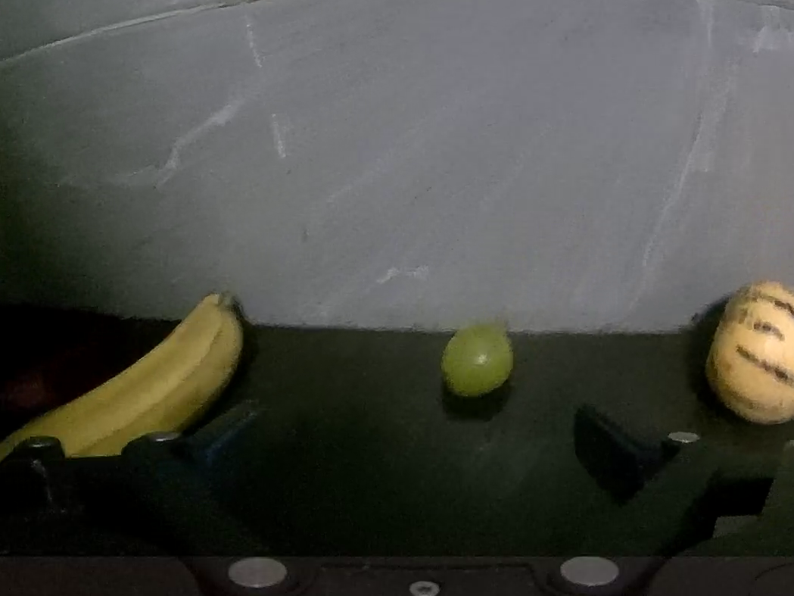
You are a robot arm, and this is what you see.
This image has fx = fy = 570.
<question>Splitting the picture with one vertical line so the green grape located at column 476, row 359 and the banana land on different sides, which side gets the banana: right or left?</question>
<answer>Left</answer>
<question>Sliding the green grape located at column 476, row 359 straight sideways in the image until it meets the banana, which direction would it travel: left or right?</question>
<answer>Left</answer>
